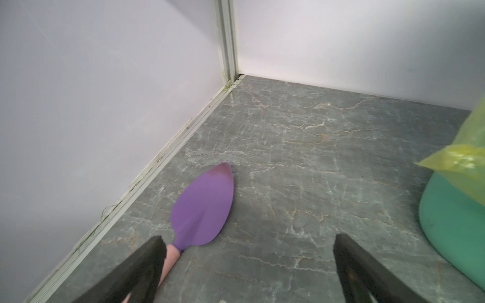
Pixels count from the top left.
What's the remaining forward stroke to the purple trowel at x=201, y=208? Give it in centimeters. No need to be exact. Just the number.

10

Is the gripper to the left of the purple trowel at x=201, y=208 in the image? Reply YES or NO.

NO

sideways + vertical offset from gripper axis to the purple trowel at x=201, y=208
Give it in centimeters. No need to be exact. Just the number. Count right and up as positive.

(-5, -7)

